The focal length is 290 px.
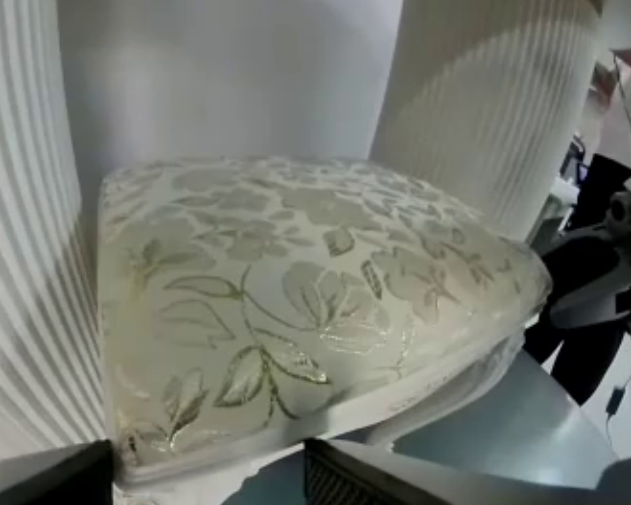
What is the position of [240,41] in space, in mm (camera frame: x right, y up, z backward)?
(-113, 406, -493)

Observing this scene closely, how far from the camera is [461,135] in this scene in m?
0.395

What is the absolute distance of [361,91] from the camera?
2.359 ft

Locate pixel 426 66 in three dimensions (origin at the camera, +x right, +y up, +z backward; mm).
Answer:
(164, 255, -388)

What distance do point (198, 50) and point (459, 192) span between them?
1.588 ft

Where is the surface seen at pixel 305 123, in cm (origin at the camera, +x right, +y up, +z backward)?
(-1.2, 30.6, -69.1)

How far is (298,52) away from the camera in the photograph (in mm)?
577

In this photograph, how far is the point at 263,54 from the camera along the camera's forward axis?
53.5 centimetres

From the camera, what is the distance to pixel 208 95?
0.509 meters

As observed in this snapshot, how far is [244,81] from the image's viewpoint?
0.540m

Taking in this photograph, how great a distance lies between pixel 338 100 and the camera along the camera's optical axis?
70.1 centimetres

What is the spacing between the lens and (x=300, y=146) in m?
0.718

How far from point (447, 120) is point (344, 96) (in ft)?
1.235

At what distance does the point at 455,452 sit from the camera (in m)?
0.519
